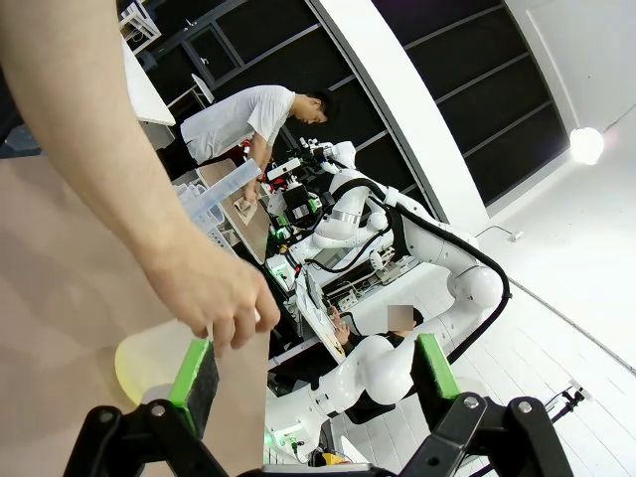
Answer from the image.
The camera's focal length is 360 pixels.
<question>What's the depth to pixel [12, 250] in m? Number only.</question>
<answer>0.29</answer>
<question>What's the depth to the flask at pixel [150, 362] in m? Number only.</question>
<answer>0.37</answer>
<question>What's the depth to pixel [506, 228] in m? Number only.</question>
<answer>4.30</answer>
